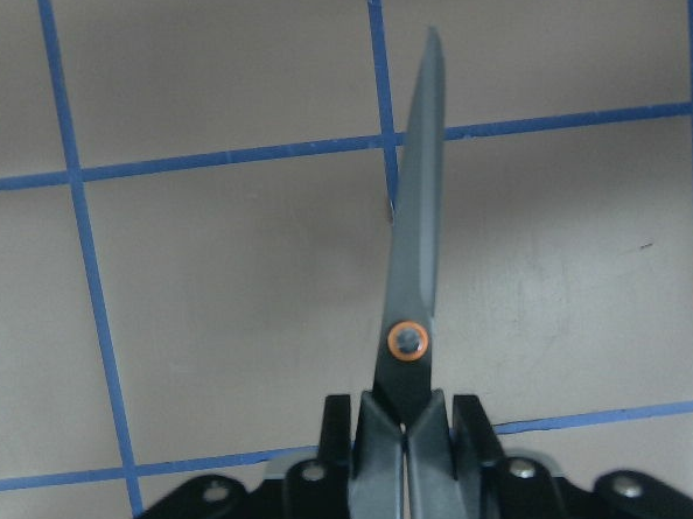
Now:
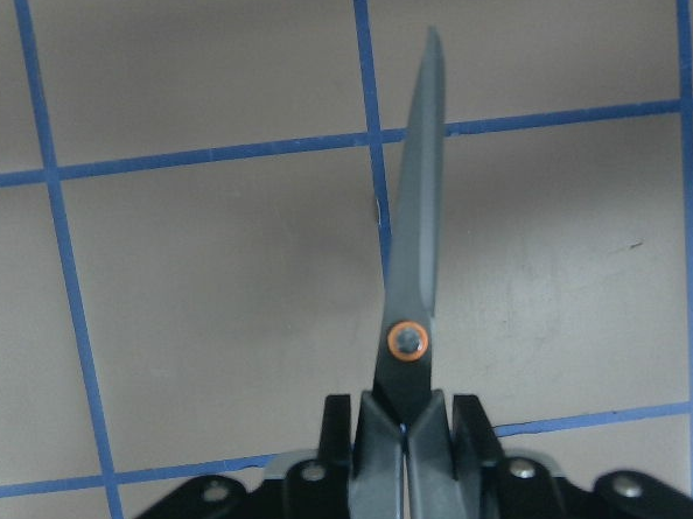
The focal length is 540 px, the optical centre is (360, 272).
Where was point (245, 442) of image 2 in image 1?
[261, 436]
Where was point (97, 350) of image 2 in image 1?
[118, 346]
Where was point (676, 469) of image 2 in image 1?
[684, 467]
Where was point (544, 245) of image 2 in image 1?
[554, 246]
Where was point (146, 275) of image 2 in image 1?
[165, 274]
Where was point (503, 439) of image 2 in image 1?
[510, 436]
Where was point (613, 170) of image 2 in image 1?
[623, 172]
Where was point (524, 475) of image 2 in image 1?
on the gripper
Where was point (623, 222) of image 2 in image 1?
[633, 223]
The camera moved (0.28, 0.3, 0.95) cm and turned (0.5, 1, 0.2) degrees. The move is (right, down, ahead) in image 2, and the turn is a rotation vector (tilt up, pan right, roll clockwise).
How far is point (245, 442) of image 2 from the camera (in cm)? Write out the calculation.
Match in image 1: (261, 436)
Lens distortion: small
With the camera's turn undone = (261, 436) rotated by (-0.5, -1, -0.2) degrees = (252, 442)
Disparity in x = 252 − 245 = 7 px, too small to triangulate
Depth ≈ 42.9 cm
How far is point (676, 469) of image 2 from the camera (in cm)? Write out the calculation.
Match in image 1: (684, 467)
Lens distortion: small
With the camera's turn undone = (684, 467) rotated by (-0.5, -1, -0.2) degrees = (673, 469)
Disparity in x = 673 − 676 = -3 px, too small to triangulate
Depth ≈ 44.3 cm
